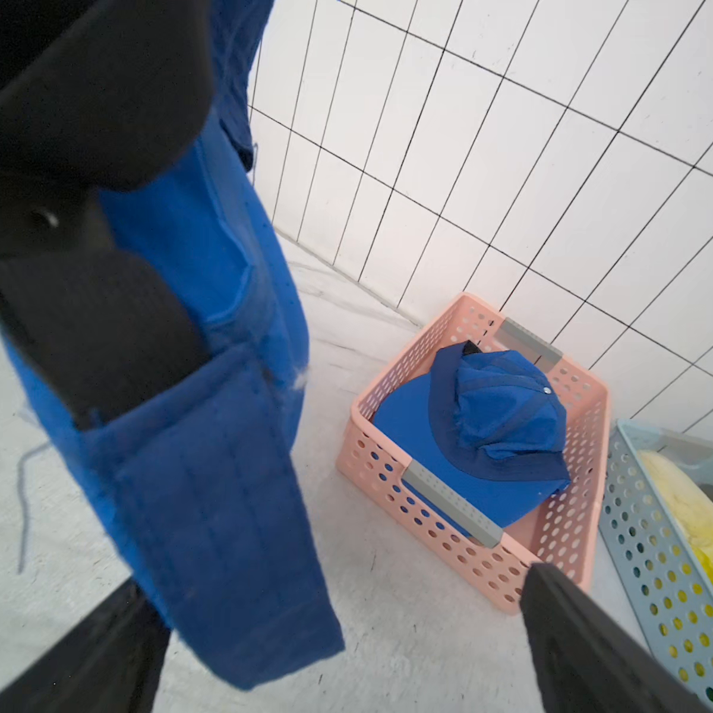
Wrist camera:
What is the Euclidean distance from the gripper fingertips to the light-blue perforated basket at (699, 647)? 395 millimetres.
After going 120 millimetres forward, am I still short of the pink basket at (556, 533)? Yes.
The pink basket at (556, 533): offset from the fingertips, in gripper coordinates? Right: 188 millimetres / down: 208 millimetres / forward: 197 millimetres.
